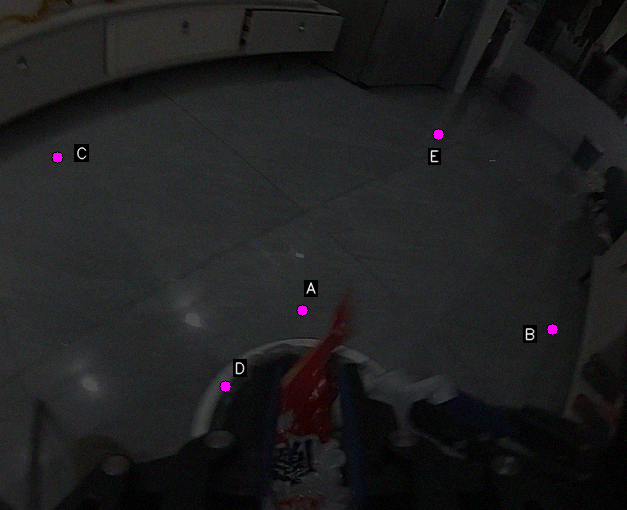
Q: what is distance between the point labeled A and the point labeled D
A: 40.2 cm
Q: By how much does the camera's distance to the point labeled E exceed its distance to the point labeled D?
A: 126.8 cm
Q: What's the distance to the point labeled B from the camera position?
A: 91.8 cm
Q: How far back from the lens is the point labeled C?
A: 83.9 cm
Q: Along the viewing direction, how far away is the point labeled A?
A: 71.9 cm
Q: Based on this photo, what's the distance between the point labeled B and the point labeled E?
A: 109.6 cm
